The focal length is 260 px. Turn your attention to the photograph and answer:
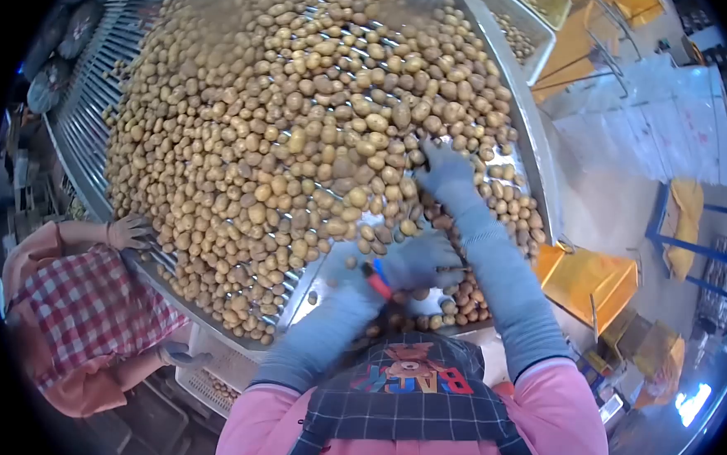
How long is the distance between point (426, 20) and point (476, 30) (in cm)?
11.1

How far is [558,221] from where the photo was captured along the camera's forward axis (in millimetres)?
468

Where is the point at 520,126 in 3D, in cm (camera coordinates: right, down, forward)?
(32.8, -21.3, 42.8)

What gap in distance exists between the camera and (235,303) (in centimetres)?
51.3

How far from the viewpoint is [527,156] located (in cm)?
45.3

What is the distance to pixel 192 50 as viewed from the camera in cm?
36.4

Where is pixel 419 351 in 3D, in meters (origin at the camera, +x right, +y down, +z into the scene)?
(0.080, 0.183, 0.336)

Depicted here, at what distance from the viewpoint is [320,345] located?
1.137ft

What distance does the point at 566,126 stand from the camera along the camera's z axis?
115.9 cm

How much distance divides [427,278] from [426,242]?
5.8 cm

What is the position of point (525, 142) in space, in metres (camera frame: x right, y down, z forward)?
(0.343, -0.180, 0.439)

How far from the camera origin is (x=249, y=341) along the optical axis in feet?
1.789

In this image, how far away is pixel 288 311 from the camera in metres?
0.557

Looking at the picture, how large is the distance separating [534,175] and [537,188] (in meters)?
0.032

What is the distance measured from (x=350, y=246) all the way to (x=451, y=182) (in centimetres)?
23.6

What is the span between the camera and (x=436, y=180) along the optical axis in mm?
391

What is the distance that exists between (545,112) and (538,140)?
130.0cm

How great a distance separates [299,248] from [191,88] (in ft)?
1.423
